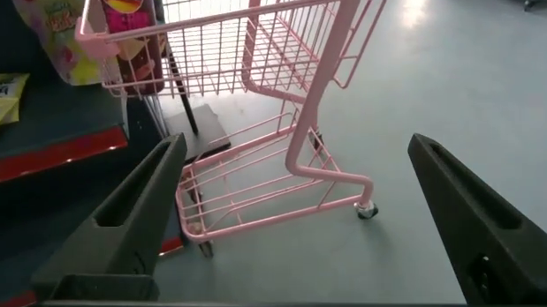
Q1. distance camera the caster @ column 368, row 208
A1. 95.8cm

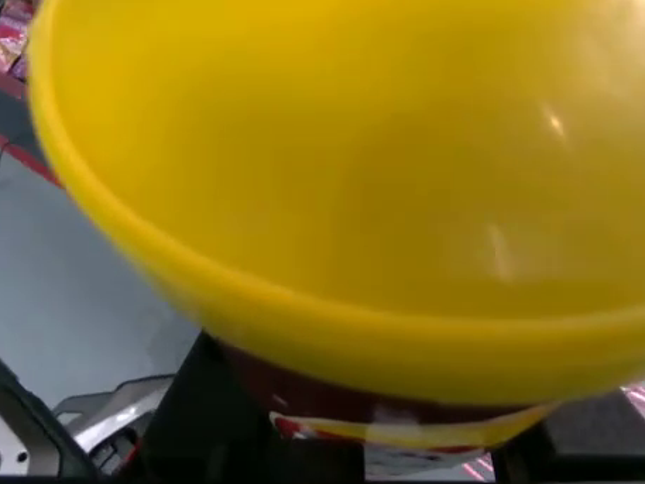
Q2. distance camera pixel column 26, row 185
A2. 146.8cm

